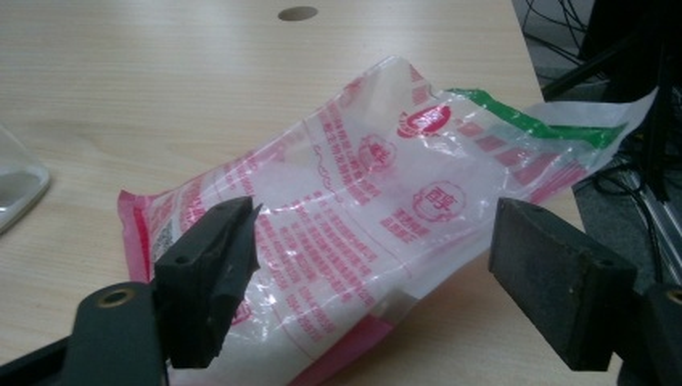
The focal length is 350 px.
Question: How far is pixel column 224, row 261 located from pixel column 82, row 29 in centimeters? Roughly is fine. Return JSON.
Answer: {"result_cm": 54}

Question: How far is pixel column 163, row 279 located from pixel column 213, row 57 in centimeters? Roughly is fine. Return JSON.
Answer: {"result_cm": 36}

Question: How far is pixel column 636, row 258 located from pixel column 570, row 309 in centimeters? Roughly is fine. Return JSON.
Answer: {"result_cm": 133}

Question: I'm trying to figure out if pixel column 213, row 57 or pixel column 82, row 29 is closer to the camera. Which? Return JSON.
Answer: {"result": "pixel column 213, row 57"}

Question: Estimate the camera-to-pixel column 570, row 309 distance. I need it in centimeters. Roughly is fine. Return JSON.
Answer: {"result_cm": 7}

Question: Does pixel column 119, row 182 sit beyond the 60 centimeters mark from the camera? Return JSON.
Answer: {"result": false}

